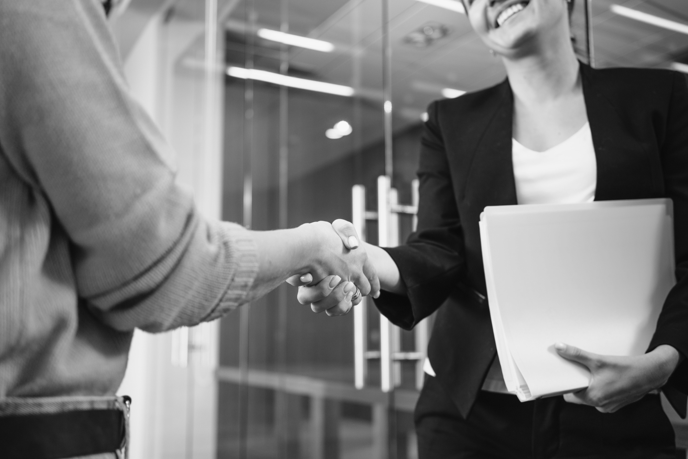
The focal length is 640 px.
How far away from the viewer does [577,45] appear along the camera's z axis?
162 centimetres

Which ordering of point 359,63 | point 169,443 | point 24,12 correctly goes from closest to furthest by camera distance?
point 24,12 < point 359,63 < point 169,443

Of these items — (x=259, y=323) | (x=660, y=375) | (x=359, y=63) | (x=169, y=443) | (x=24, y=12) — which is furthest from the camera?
(x=169, y=443)

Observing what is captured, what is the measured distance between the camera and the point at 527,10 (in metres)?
1.19

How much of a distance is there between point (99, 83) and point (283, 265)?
28cm

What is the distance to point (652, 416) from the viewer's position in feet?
3.44

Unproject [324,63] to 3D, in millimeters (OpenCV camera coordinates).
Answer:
(-85, -738, 2861)

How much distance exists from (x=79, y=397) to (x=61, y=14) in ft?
1.15

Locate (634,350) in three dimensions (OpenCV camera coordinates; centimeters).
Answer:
(46, 19, 101)

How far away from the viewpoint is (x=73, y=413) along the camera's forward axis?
596 mm

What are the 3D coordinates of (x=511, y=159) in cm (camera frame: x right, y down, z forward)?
(30, -13, 116)

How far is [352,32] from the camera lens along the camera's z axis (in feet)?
8.70

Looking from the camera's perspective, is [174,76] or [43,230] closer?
[43,230]

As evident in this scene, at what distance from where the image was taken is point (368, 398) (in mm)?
2523

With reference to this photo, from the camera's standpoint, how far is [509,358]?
0.99 meters

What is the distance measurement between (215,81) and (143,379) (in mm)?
1942

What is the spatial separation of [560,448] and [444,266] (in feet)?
1.18

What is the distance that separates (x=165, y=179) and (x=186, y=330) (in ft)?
10.6

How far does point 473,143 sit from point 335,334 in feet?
5.41

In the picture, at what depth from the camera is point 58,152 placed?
56cm

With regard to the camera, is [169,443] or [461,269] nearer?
[461,269]

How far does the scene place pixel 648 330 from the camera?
104 centimetres

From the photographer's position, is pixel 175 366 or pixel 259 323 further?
pixel 175 366
